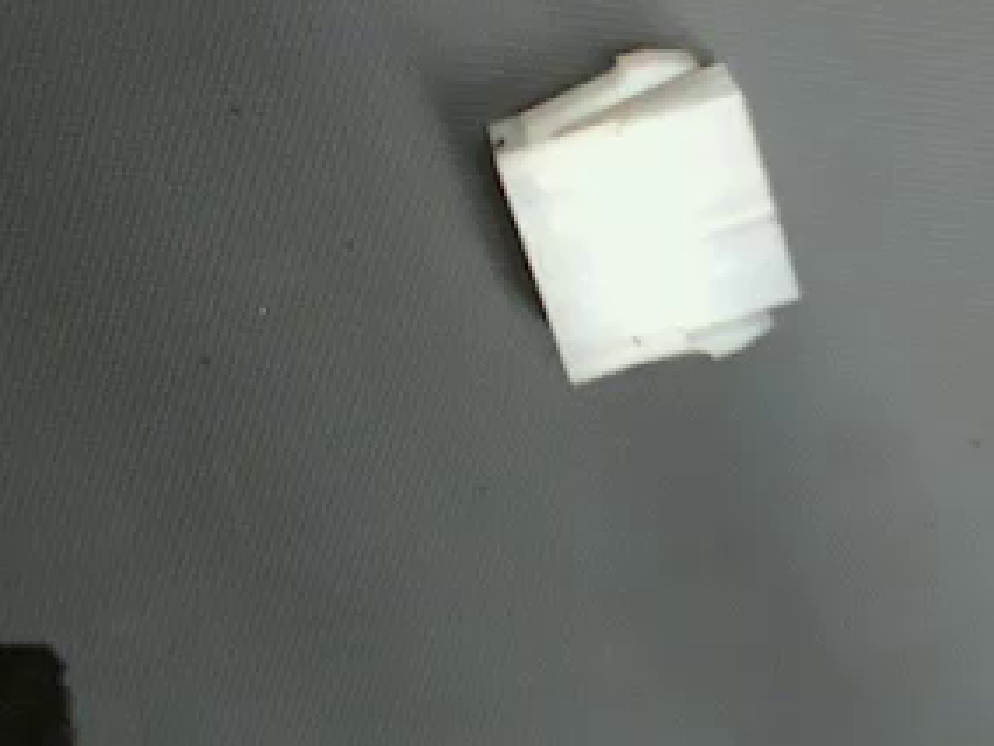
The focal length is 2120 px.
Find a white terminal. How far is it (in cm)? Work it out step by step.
Location: (635, 176)
Endpoints: (601, 77), (693, 353)
Size in pixels = √((693 - 601)² + (353 - 77)²) = 291 px
Physical size ≈ 2.6 cm
Distance = focal length × physical size / size in pixels = 2120 × 2.6 / 291 = 18.9 cm
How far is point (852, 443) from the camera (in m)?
0.208
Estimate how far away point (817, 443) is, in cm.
20.8
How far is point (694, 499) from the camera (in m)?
0.208
